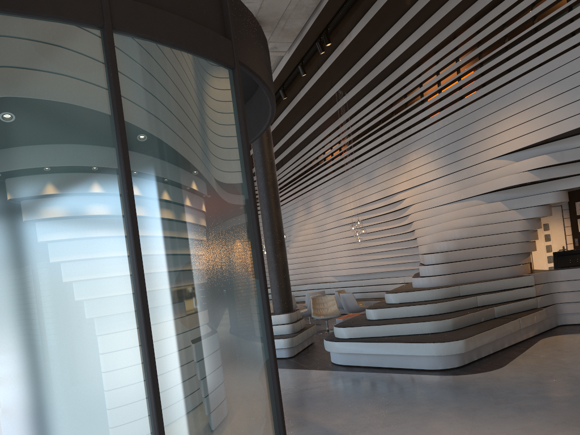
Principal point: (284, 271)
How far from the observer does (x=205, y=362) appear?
187cm

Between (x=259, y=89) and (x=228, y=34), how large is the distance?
117cm

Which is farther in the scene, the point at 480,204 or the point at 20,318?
the point at 480,204

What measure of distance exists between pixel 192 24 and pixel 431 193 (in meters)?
8.77

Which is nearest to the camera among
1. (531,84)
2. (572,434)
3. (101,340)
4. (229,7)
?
(101,340)

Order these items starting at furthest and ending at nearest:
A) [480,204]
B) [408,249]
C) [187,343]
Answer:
1. [408,249]
2. [480,204]
3. [187,343]

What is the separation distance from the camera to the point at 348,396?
5562 millimetres

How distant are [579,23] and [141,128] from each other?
23.0ft

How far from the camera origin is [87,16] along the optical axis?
1.65m

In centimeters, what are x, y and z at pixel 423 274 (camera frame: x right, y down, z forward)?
(230, 6, 822)

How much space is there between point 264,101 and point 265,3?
632 centimetres

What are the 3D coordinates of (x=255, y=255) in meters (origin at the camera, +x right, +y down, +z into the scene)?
(-0.12, -0.07, 2.17)

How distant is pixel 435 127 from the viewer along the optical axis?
966 cm

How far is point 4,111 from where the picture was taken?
59.7 inches

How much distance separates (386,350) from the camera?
658cm

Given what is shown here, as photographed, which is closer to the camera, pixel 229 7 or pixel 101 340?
pixel 101 340

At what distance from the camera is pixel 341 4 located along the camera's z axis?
28.6 ft

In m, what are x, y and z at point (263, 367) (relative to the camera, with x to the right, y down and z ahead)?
(-0.09, 0.41, 2.13)

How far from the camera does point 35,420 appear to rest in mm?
1510

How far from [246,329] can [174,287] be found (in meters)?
0.39

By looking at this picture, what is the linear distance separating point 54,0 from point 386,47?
9438 millimetres

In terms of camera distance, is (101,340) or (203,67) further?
(203,67)

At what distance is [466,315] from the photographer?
6.96 meters
